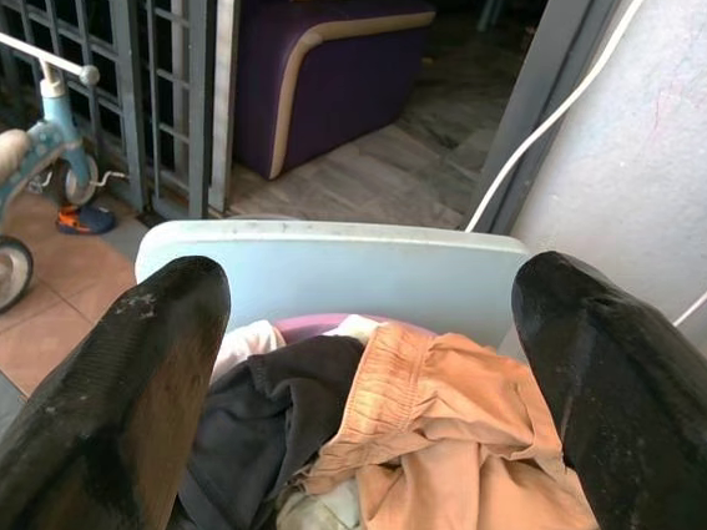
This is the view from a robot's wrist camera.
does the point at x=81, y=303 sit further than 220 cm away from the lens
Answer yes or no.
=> No
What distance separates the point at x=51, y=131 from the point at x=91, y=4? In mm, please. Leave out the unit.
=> 301
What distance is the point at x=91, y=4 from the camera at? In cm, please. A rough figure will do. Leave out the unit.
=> 111
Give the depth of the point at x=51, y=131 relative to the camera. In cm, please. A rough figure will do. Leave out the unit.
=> 112
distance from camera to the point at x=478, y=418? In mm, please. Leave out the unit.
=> 282
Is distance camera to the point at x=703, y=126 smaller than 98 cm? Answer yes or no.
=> Yes
